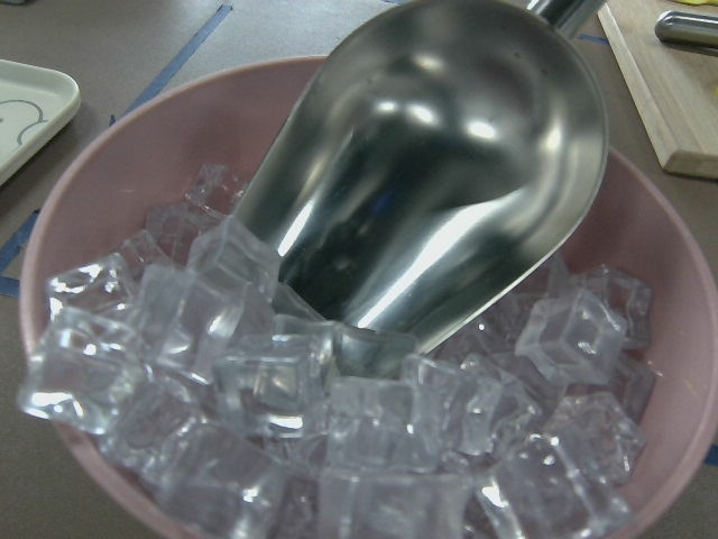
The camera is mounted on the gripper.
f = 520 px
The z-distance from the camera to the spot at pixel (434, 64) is 154 millimeters.
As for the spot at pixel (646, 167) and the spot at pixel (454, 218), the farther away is the spot at pixel (646, 167).
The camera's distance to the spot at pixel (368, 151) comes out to 151 millimeters.
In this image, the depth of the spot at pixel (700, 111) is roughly 381 millimeters.
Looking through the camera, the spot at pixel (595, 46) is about 471 millimeters away.
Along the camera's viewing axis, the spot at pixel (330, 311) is 162 millimeters out.
